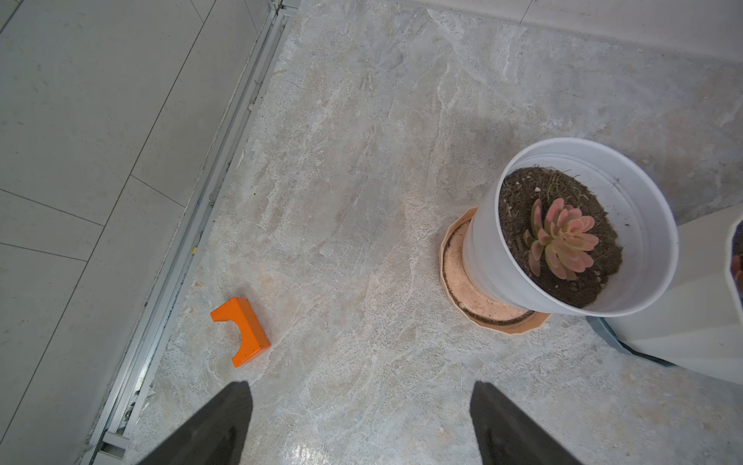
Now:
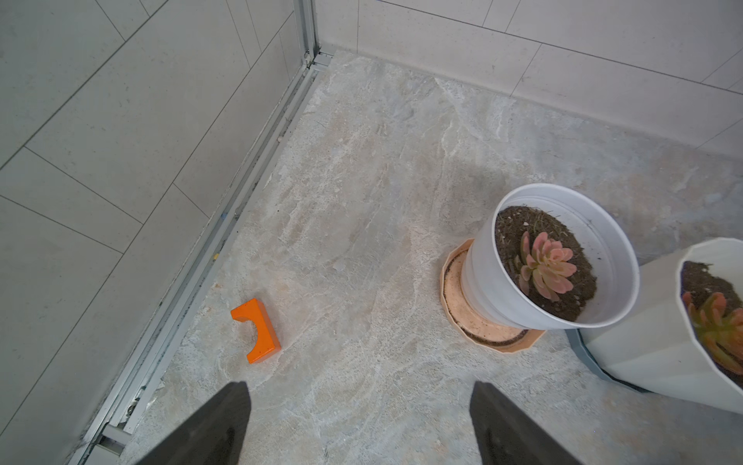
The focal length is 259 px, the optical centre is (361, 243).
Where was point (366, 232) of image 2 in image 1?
[354, 210]
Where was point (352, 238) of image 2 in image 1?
[339, 218]
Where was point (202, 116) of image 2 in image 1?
[150, 92]
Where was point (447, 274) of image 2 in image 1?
[447, 250]
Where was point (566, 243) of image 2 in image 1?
[586, 208]
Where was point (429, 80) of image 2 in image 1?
[420, 13]
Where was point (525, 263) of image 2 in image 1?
[536, 237]
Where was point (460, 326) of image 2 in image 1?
[462, 306]
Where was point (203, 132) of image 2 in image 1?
[155, 110]
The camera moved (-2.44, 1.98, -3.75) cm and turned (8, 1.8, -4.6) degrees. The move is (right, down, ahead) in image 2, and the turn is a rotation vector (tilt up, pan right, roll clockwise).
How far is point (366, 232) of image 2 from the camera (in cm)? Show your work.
Match in image 1: (354, 210)
Lens distortion: small
Corrected for the turn = (354, 210) rotated by (-8, -1.8, 4.6) degrees = (347, 246)
Shift in x = 347 − 366 = -19 px
Pixels from centre = 347 − 361 = -14 px
Depth = (focal length × move right − pixels from centre × move ahead) / shift = (259 × (-2.44) − (-14) × (-3.75)) / (-19) = (-631.96 − 52.5) / (-19) = -684.46 / (-19) = 36.0 cm
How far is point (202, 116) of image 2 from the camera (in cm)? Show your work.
Match in image 1: (150, 92)
Lens distortion: small, but non-square pixels can throw off triangulation
Depth ≈ 33.6 cm
